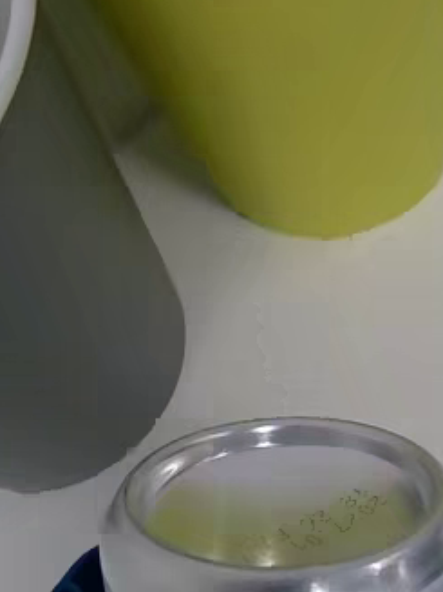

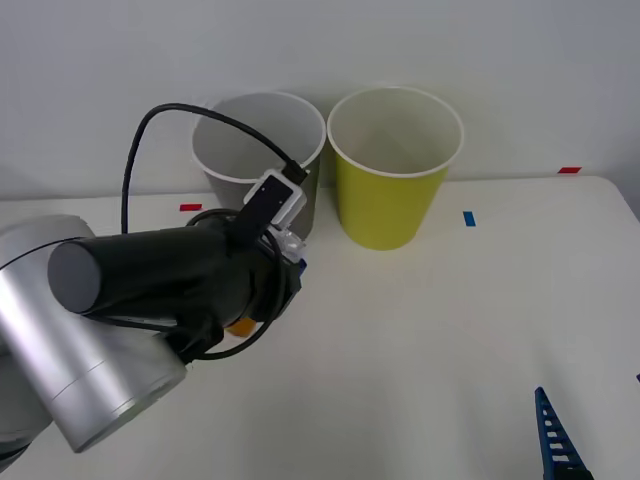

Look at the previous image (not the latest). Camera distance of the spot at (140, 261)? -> 0.322 m
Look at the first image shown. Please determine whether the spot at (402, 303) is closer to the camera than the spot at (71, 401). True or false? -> false
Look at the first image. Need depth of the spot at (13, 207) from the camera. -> 0.212 m
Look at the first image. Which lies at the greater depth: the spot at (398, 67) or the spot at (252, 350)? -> the spot at (252, 350)
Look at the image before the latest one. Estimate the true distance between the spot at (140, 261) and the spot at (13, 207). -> 0.113 m
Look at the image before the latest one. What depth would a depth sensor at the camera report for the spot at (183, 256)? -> 0.423 m
